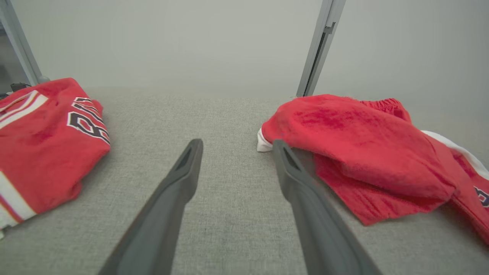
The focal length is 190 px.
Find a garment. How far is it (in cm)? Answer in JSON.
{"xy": [363, 141], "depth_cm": 18.1}
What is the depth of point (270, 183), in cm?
20.0
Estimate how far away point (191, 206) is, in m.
0.172
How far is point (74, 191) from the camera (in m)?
0.162
